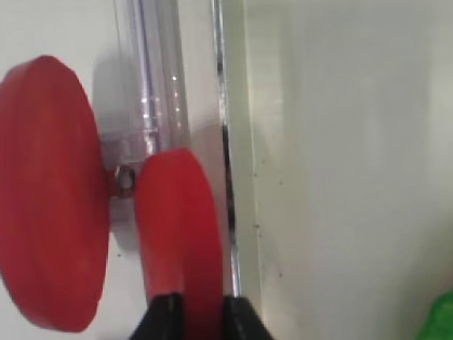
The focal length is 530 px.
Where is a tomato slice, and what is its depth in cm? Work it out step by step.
Position in the image: (43, 173)
Edge pixels: (36, 59), (57, 329)
Size in pixels = √((57 − 36)² + (329 − 59)²) = 271 px
Physical size ≈ 7.1 cm
Depth = focal length × physical size ÷ size in pixels = 530 × 7.1 ÷ 271 = 13.9 cm
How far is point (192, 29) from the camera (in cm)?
18.7
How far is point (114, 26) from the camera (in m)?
0.189
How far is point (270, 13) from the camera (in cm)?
18.5
